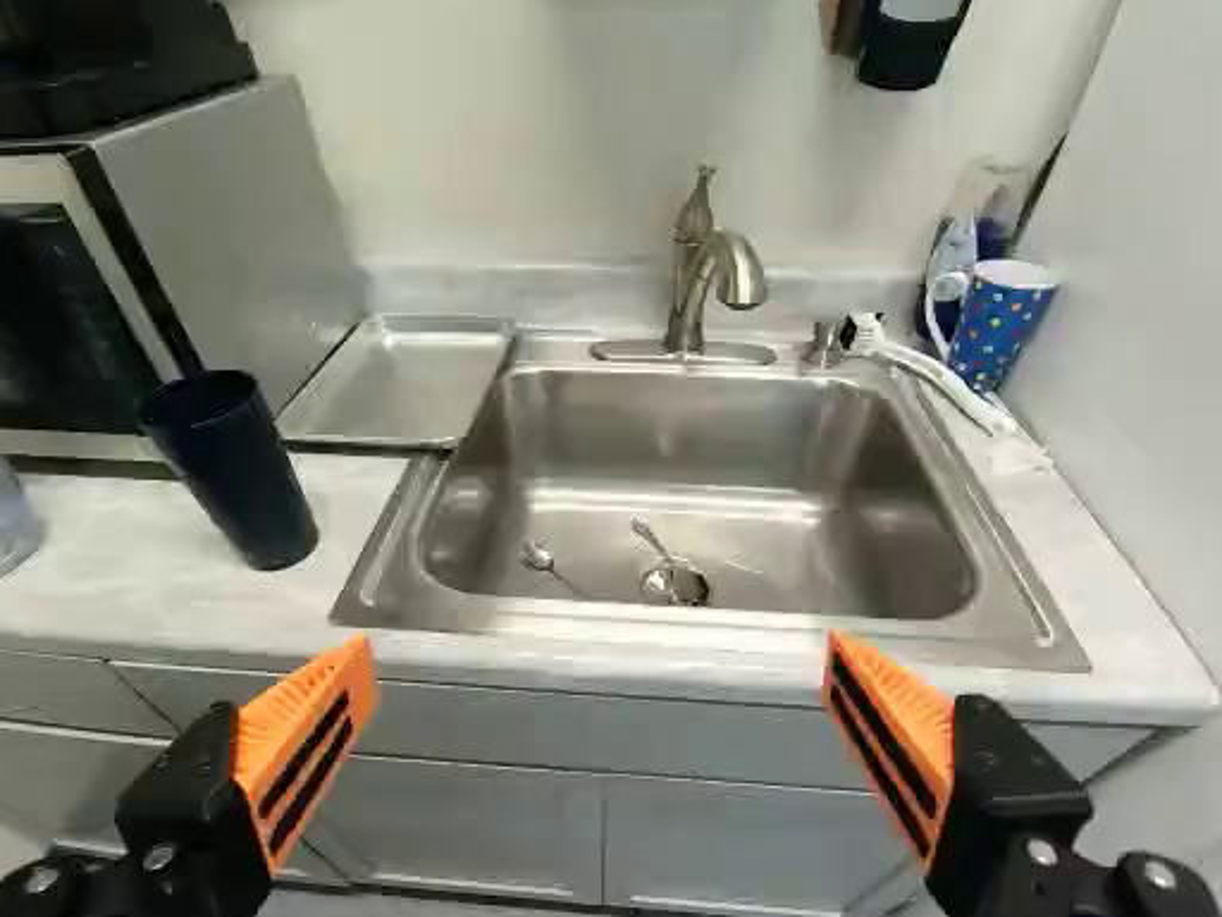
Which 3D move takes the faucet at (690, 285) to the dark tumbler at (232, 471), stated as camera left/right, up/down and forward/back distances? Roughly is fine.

384 mm to the left, 238 mm down, 239 mm back

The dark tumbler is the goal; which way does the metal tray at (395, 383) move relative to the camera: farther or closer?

closer

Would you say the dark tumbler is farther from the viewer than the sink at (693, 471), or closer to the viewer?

closer

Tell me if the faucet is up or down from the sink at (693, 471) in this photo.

up

